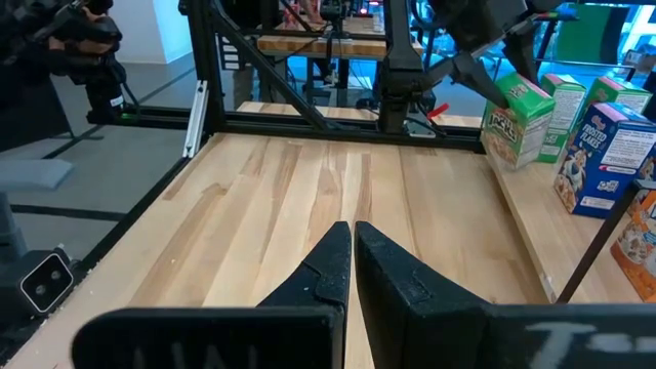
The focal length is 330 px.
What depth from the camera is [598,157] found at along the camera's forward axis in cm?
37.8

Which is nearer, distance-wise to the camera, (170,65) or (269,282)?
(269,282)

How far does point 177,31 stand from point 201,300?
4.22 meters

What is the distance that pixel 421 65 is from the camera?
1.898ft

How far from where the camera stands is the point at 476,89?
1.426 ft

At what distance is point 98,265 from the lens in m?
0.38

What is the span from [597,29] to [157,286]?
477.6 centimetres

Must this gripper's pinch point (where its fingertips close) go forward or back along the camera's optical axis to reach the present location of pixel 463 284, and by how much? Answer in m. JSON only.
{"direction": "forward", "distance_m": 0.267}

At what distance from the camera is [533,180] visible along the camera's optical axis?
0.48 m

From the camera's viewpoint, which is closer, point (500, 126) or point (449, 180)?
point (500, 126)

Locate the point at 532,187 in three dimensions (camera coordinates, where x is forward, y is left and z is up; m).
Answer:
(0.469, -0.291, -0.007)

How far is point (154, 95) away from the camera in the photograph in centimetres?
300.5

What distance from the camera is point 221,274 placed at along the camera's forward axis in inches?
14.79

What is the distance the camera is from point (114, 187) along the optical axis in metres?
1.93

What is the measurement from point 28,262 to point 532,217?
546 mm

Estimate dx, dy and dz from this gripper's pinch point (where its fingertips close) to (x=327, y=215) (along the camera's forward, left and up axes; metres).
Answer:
(0.363, 0.008, -0.028)

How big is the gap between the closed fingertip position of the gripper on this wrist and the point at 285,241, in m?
0.33

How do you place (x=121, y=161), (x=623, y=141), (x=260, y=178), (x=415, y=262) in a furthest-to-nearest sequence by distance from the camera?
(x=121, y=161) → (x=260, y=178) → (x=623, y=141) → (x=415, y=262)

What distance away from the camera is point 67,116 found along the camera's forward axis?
251.6 centimetres

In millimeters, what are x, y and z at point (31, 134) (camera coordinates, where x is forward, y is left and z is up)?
(2299, 2040, 328)

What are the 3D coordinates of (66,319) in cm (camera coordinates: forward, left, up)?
(32.1, 25.1, -13.2)

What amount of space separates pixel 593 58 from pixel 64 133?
5165 millimetres

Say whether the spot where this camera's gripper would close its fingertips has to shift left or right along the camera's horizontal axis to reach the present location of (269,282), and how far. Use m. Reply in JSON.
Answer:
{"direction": "left", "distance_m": 0.073}

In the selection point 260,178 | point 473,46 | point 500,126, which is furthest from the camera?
point 260,178

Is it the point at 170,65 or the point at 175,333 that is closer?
the point at 175,333

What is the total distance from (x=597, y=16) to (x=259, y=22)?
3.80 m

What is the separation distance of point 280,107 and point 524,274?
593mm
